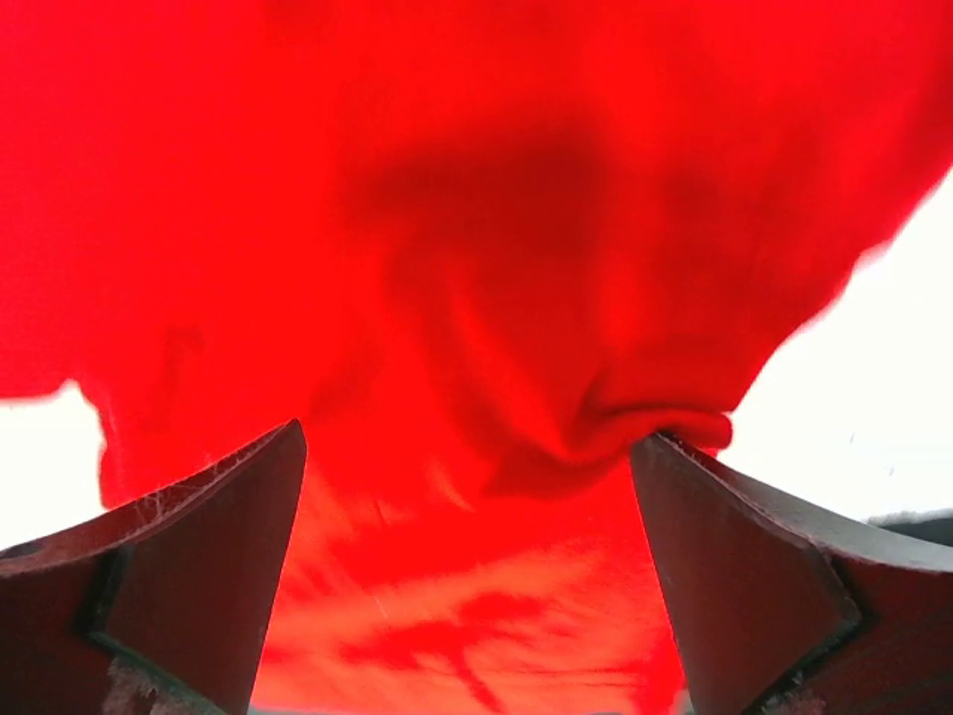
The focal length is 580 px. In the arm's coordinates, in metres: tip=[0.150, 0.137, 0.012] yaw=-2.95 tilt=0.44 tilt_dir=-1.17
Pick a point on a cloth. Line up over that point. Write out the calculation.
Cloth: at (498, 242)
Going straight down, the gripper lands at: (468, 431)
Offset right in the picture ≈ 0.008 m
Offset up in the picture ≈ 0.050 m
Picture right, in the arm's axes = (cos(yaw), sin(yaw)) = (cos(-2.95), sin(-2.95)) = (-0.982, -0.190)
Picture up, in the arm's axes = (-sin(yaw), cos(yaw)) = (0.190, -0.982)
Move = offset right * picture right + offset up * picture up = 0.008 * (-0.982, -0.190) + 0.050 * (0.190, -0.982) = (0.002, -0.051) m
New position = tip + move = (0.150, 0.137) + (0.002, -0.051) = (0.152, 0.086) m
Distance to move = sqrt(0.002^2 + (-0.051)^2) = 0.051 m
Already lined up (within 0.02 m)? 0.051 >= 0.02, so no
